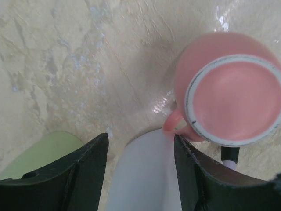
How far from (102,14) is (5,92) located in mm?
191

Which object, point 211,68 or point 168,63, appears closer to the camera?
point 211,68

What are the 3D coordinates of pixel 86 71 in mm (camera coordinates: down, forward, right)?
(-42, 238, -66)

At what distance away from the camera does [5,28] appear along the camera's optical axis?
0.246m

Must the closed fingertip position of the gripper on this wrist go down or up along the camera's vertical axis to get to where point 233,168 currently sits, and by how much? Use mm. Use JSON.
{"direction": "down", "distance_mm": 43}

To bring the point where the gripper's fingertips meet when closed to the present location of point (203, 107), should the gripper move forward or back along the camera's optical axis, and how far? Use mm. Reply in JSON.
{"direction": "back", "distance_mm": 45}

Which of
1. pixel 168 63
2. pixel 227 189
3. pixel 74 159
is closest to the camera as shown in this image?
pixel 227 189

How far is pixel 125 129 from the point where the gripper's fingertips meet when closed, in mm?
106

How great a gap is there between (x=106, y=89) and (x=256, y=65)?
17.9 centimetres

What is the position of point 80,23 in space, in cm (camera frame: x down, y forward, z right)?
(-9.4, 21.9, -6.8)

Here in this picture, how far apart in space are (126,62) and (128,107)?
2.16 inches

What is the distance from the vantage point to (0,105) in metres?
0.294

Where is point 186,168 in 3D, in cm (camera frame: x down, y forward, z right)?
(3.3, 9.8, 2.4)

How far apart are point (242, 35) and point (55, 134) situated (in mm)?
270

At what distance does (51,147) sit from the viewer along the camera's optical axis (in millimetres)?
256

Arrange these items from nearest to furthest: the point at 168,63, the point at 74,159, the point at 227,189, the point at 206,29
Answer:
the point at 227,189 < the point at 74,159 < the point at 206,29 < the point at 168,63

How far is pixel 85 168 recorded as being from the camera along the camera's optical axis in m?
0.094

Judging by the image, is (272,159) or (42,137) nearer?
(272,159)

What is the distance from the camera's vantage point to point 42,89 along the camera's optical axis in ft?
0.866

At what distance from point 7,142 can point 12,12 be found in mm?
203

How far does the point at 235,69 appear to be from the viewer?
0.302 feet

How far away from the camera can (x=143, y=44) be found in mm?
208

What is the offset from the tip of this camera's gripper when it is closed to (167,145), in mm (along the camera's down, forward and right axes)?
(17, 51, 28)

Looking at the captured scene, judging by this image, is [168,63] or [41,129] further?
[41,129]

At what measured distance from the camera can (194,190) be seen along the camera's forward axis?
0.081m

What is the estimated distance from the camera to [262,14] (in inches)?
6.68

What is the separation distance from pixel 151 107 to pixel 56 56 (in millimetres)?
135
